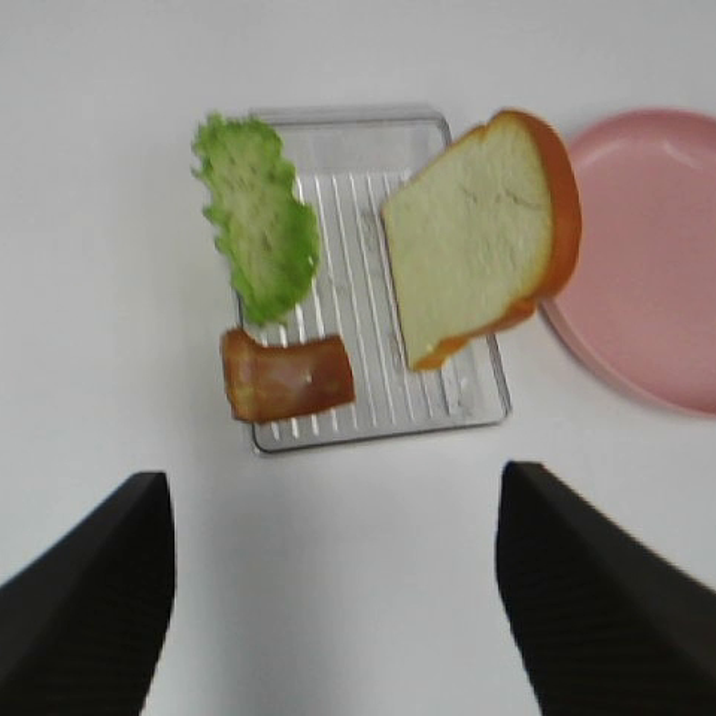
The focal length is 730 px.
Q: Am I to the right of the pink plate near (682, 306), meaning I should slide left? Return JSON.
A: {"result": false}
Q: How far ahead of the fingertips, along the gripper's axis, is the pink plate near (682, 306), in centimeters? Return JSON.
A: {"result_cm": 33.5}
